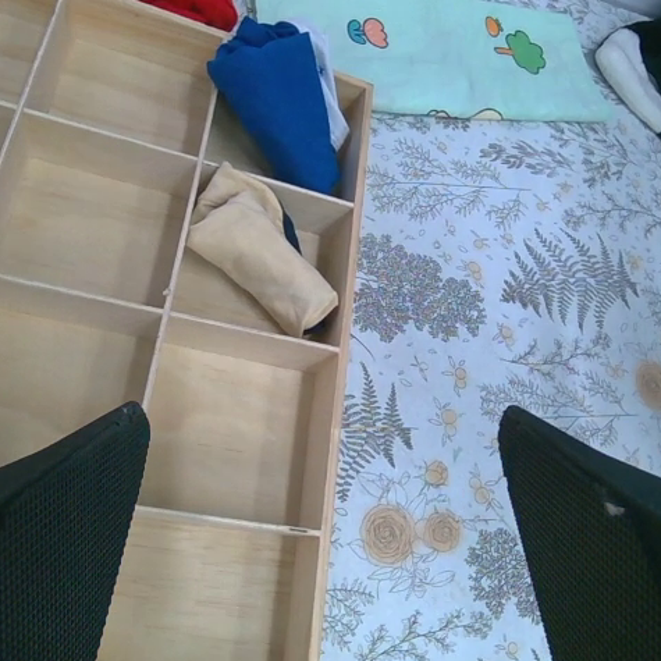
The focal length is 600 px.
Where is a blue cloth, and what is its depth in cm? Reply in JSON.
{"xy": [263, 70], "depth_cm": 38.2}
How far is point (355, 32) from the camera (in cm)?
52.8
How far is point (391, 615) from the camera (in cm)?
38.2
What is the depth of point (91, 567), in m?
0.11
